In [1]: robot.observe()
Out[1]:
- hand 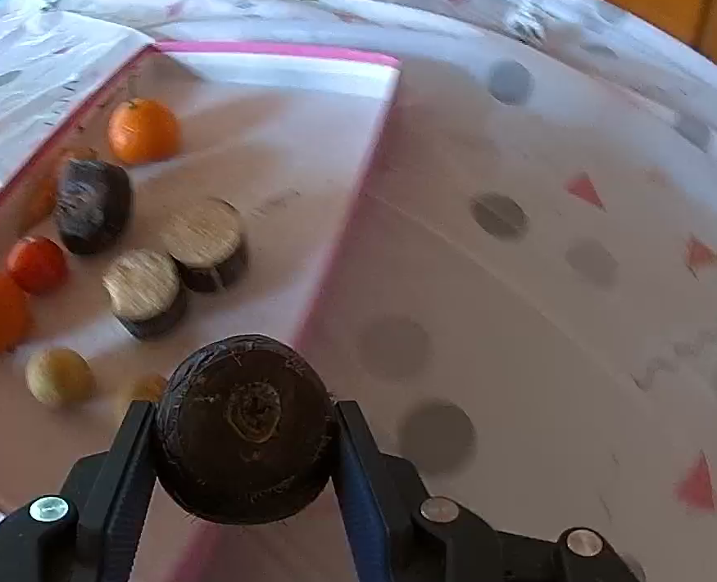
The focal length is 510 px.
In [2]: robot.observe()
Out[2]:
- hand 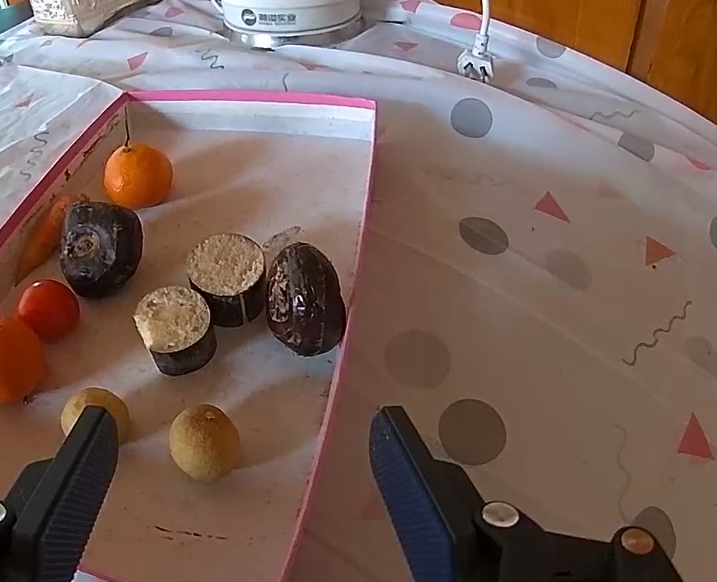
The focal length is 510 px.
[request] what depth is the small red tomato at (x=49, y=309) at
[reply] roughly 197 mm
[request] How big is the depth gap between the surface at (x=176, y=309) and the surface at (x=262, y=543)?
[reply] roughly 37 mm
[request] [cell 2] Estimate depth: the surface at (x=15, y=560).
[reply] roughly 57 mm
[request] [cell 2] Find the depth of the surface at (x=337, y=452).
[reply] roughly 192 mm
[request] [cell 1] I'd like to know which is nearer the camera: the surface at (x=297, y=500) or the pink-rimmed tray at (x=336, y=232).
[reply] the surface at (x=297, y=500)
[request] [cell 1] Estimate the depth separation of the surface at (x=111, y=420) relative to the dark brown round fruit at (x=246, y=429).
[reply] roughly 80 mm
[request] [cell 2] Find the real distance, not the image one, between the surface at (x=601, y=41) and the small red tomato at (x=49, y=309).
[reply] roughly 516 mm
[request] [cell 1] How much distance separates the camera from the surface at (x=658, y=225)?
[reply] roughly 258 mm
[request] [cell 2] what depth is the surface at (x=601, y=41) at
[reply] roughly 418 mm
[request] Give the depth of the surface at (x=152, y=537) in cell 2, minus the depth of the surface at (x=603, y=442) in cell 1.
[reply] -31 mm
